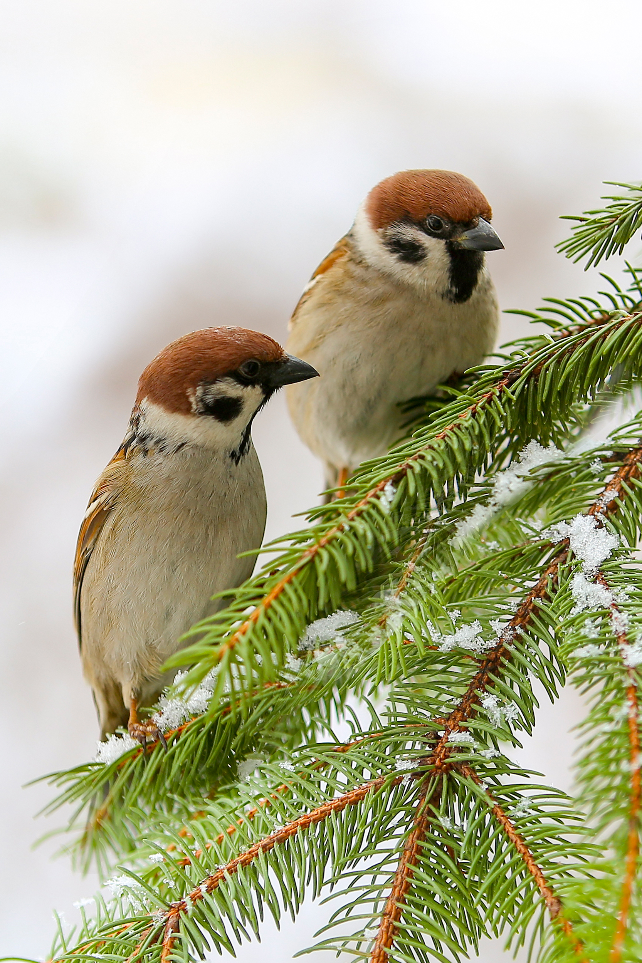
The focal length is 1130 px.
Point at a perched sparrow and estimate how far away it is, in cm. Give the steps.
Location: (173, 512)
Opposite edges: (103, 735), (239, 327)
Span in the image = √((239 - 103)² + (735 - 327)²) = 430 px
True span ≈ 9.5 cm
Depth = focal length × true span / span in the image = 1130 × 9.5 / 430 = 25.0 cm
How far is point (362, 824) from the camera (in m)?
0.179
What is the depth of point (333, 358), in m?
0.290
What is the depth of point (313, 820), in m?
0.182
